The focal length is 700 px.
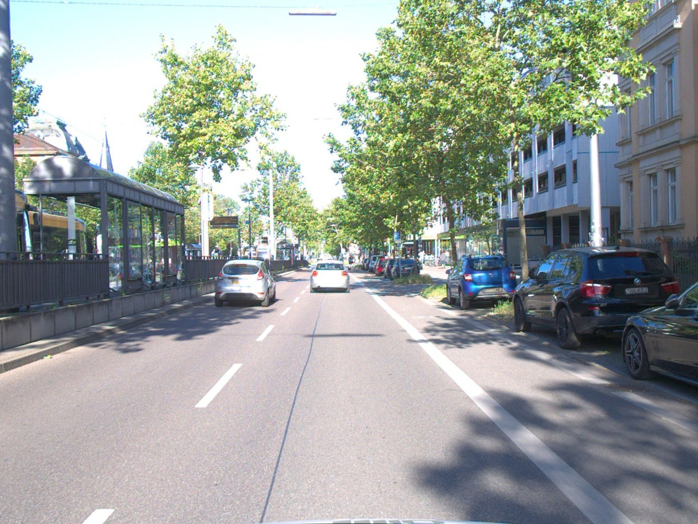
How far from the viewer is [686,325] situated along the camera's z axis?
795 cm

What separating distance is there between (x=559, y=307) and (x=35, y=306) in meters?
9.49

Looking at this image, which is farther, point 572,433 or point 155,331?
point 155,331

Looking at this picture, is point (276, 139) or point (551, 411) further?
point (276, 139)

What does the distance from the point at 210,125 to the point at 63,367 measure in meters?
23.8

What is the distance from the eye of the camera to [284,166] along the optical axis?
70630mm

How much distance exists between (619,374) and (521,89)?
330 inches

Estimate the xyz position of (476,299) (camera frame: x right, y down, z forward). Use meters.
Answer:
(3.90, 1.11, 21.58)

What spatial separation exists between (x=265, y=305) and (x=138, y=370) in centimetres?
1231

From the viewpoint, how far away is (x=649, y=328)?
8.67m

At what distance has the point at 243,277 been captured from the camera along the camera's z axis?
21.4 m

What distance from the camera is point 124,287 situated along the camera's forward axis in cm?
1732

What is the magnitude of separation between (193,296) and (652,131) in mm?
19189

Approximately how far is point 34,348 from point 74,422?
4.82 m

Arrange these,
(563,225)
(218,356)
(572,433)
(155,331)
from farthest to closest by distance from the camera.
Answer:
(563,225) > (155,331) > (218,356) > (572,433)

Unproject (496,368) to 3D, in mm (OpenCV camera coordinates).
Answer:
(2080, 1423, 9920)

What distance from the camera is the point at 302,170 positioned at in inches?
2841

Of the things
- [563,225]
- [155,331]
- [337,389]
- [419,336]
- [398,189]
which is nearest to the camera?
[337,389]

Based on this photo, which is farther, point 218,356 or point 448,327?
point 448,327

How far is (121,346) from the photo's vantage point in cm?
1202

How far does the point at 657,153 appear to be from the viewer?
28040 millimetres

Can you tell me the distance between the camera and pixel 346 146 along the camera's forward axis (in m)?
26.6

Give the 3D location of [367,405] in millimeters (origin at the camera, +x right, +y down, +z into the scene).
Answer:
(201, 1441, 7416)
